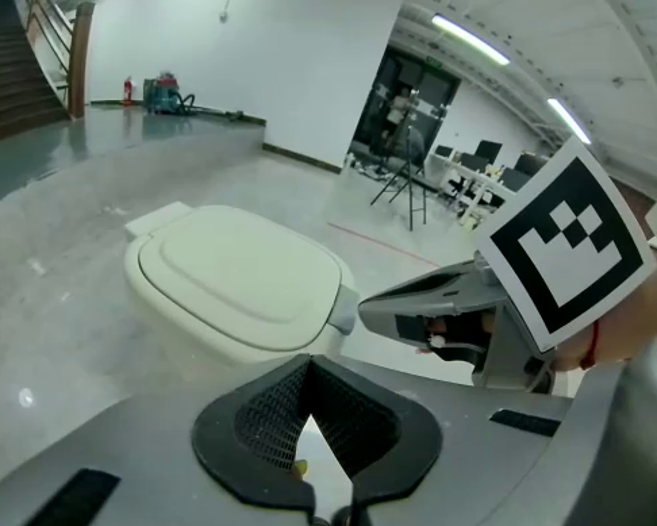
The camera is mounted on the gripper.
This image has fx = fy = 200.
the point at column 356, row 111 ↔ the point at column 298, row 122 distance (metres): 0.7
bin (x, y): column 241, row 275
